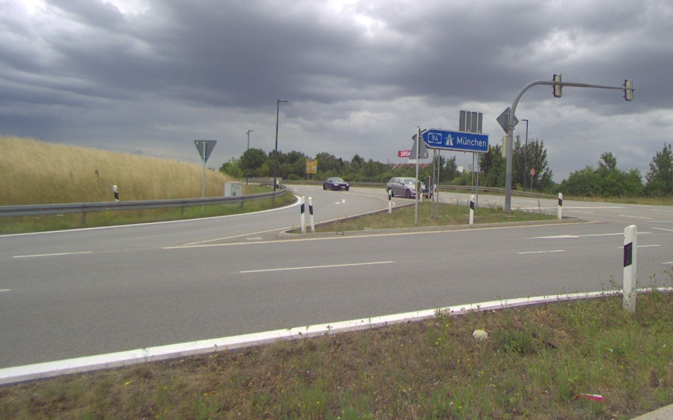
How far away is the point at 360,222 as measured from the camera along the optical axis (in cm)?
1469

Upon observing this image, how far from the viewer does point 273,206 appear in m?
24.0

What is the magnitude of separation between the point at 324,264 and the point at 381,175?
230 ft

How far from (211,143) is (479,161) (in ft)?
137

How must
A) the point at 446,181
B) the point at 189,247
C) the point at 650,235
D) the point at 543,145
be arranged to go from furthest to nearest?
the point at 446,181 > the point at 543,145 > the point at 650,235 > the point at 189,247

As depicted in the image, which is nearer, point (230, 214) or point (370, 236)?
point (370, 236)

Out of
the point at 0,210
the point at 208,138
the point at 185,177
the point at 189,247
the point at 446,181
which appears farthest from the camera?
the point at 446,181

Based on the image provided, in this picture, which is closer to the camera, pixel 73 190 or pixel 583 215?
pixel 583 215

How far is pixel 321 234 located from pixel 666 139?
42872mm

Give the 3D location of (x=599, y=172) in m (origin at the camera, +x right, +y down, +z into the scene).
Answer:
(24.98, -3.35, 42.79)

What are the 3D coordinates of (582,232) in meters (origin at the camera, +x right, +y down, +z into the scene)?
(7.09, 0.63, 13.09)

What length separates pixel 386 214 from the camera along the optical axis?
1980cm

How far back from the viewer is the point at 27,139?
35.7m

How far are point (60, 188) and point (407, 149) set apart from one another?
1490 centimetres

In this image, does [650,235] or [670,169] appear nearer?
[650,235]

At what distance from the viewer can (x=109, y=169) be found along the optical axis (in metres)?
25.8

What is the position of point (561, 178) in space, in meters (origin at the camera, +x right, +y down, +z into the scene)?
(22.21, -2.95, 44.75)

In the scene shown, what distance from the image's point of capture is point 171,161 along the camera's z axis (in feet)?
110

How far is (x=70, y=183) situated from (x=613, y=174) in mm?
42726

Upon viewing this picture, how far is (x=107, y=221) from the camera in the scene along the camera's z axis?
55.9 feet

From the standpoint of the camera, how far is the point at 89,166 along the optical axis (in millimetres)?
24993

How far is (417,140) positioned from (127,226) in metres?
9.60

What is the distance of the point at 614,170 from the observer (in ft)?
142
